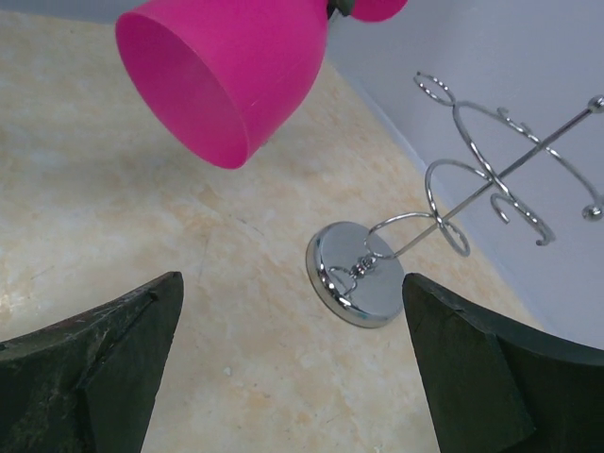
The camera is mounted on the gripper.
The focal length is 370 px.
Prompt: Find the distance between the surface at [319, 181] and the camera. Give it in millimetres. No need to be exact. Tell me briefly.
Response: I'd say 561 mm.

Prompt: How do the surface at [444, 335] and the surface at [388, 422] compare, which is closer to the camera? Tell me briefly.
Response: The surface at [444, 335] is nearer.

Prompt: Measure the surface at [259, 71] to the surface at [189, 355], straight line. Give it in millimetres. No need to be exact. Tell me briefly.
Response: Close to 262 mm.

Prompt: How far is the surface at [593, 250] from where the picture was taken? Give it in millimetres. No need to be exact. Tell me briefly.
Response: Looks like 584 mm.

